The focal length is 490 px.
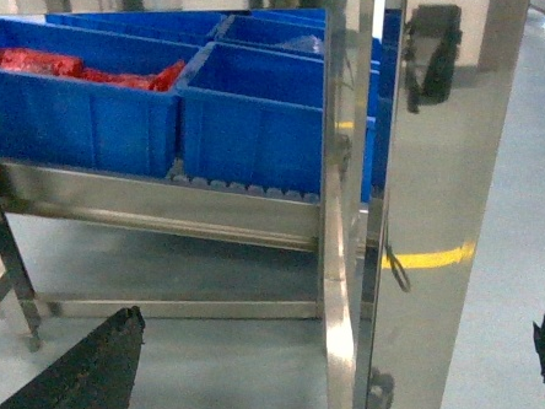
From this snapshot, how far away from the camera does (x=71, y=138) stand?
89.4cm

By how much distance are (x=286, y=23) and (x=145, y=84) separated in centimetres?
58.9

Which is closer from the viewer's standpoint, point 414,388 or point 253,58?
point 414,388

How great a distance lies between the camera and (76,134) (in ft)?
2.92

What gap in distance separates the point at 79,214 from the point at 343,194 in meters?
0.50

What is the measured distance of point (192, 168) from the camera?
92.4 centimetres

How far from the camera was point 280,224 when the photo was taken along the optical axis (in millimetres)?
907

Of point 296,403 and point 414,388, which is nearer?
point 414,388

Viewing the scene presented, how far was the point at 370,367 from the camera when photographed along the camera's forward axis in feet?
0.75

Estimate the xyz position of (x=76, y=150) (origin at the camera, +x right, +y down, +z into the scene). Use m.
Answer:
(-0.354, -0.097, 0.908)

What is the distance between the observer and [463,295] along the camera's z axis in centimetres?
20.3

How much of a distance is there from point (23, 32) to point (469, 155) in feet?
3.89

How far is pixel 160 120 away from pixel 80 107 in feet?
0.44

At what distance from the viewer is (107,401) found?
0.09m

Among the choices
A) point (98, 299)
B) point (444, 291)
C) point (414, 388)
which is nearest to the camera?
point (444, 291)

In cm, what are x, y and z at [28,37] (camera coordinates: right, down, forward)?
(-54.2, -37.2, 112.2)

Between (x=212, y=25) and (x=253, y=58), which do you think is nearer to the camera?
(x=253, y=58)

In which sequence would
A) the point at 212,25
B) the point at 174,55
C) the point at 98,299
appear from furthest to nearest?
the point at 212,25
the point at 174,55
the point at 98,299

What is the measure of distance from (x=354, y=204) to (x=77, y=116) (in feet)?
1.64

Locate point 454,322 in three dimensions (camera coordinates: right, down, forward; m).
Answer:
(0.079, 0.051, 0.210)

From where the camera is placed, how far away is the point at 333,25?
0.65 meters

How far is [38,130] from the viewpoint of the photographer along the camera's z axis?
889 mm

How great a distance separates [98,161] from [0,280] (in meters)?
0.26
